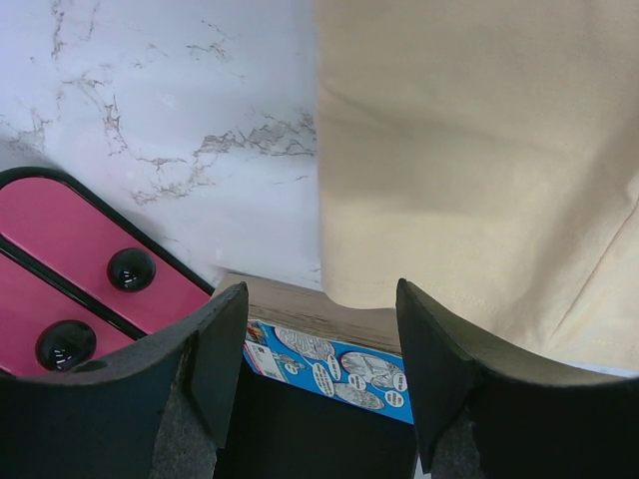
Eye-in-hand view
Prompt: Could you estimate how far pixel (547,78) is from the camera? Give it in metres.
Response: The estimated depth of pixel (547,78) from the camera is 0.123m.

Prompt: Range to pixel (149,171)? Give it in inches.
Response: Pixel (149,171) appears at a camera distance of 9.3in.

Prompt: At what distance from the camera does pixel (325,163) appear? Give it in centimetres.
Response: In camera coordinates, pixel (325,163) has a depth of 17.4cm.

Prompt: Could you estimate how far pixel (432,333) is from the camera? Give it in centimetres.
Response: The camera sees pixel (432,333) at a depth of 9.9cm.

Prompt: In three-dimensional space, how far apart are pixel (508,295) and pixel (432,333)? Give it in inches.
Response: The segment joining pixel (508,295) and pixel (432,333) has a length of 4.2in.

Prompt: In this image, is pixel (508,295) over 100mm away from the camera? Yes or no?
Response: yes

